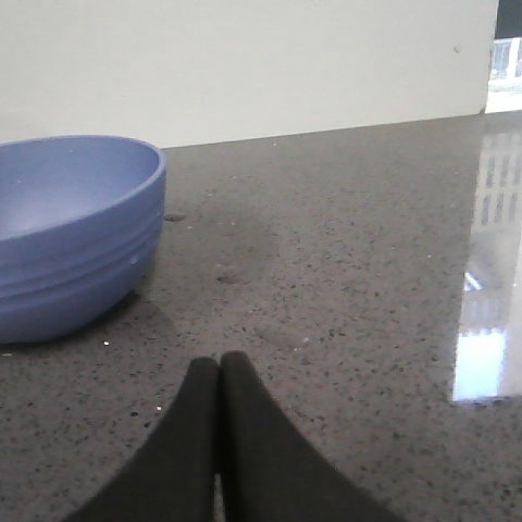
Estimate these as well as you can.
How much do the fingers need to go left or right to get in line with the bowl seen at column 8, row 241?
That's 3.0 in to the left.
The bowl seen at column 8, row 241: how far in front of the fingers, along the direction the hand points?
I'd say 3.4 in.
